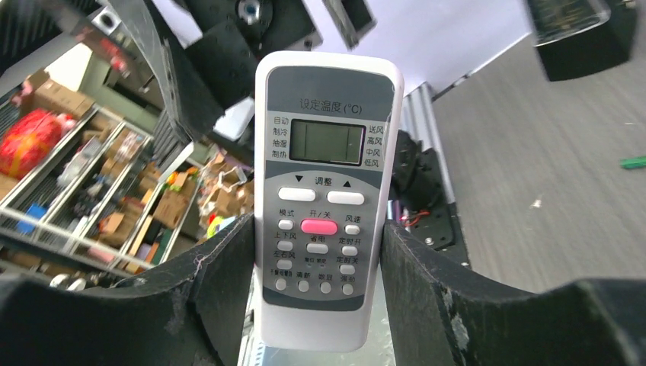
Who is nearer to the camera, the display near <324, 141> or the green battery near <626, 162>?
The display.

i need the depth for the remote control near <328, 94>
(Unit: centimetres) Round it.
Roughly 12 centimetres.

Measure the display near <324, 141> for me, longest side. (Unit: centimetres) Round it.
Roughly 3 centimetres.

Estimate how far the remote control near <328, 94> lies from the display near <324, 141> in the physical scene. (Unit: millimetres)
Roughly 17 millimetres.

